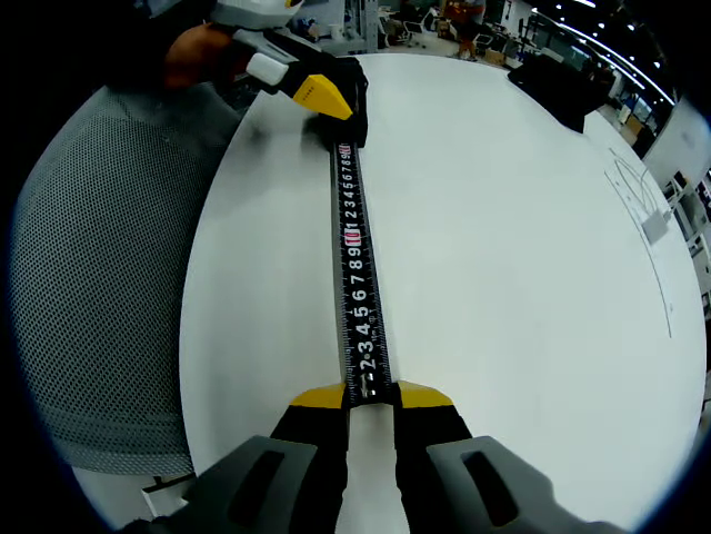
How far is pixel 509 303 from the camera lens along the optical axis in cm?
14.1

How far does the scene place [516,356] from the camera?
4.95 inches

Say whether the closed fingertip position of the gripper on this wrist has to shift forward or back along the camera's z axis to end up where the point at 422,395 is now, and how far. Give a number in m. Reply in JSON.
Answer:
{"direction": "back", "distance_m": 0.038}

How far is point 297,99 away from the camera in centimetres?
14.6

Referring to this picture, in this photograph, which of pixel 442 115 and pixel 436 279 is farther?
pixel 442 115

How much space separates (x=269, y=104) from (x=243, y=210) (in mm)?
232

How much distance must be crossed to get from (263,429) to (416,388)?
0.325ft

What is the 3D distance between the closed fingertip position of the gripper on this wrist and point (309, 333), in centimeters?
4.7

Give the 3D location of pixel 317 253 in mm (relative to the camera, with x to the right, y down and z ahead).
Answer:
(-33, -14, 161)

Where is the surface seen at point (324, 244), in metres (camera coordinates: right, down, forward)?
(-0.028, -0.020, 0.164)

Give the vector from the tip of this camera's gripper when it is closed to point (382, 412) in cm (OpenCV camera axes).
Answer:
(0.6, 1.6, -1.0)

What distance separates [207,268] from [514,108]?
1.585 ft

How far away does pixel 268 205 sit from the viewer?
7.17 inches

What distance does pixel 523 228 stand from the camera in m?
0.165

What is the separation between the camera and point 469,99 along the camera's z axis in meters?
0.264

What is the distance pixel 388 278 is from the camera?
0.152m

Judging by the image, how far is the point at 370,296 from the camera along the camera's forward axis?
5.36 inches

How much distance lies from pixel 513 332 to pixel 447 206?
107 millimetres

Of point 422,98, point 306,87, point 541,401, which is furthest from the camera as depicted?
point 422,98

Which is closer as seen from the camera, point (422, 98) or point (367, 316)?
point (367, 316)

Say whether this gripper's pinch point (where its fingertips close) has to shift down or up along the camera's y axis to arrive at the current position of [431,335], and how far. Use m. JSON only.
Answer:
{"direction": "up", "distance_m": 0.024}

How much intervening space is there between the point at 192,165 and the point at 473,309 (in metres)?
0.318

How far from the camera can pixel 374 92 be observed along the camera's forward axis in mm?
267

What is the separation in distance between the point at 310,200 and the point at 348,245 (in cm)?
6.2

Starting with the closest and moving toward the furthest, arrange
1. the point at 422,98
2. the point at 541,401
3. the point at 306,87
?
the point at 541,401
the point at 306,87
the point at 422,98

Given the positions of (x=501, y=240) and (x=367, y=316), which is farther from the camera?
(x=501, y=240)

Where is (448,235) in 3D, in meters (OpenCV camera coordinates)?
(0.061, -0.027, 0.163)
